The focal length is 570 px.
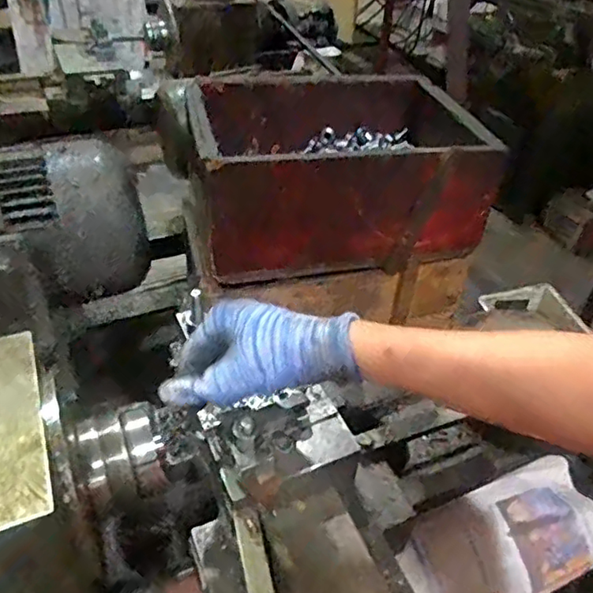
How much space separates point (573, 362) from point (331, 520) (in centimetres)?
23.3

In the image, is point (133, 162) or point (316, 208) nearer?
point (316, 208)

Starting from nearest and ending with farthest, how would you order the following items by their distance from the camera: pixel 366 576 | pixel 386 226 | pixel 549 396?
pixel 549 396 → pixel 366 576 → pixel 386 226

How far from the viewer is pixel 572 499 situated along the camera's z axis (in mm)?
637

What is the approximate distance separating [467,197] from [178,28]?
2.829 feet

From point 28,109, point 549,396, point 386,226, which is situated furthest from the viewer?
point 28,109

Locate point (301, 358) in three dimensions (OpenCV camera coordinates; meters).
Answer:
(0.003, 0.040, 0.373)

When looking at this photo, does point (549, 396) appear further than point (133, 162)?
No

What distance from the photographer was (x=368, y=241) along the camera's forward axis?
690 millimetres

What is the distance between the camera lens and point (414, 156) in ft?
2.058

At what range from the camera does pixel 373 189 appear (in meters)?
0.645

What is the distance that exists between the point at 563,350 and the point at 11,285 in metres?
0.491

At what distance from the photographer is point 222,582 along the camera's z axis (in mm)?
449

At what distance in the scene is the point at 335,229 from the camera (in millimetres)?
669

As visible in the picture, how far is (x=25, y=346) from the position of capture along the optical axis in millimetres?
413

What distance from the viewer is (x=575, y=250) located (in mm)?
2390

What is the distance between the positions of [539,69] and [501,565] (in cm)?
215.3

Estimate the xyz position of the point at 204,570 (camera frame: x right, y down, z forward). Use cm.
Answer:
(-7.2, 21.5, 45.7)

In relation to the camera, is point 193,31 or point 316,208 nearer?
point 316,208

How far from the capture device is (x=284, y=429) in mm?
482

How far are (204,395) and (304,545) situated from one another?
167mm

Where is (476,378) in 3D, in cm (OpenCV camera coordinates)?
(11.6, 5.2, 36.5)

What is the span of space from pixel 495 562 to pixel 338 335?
1.205 feet
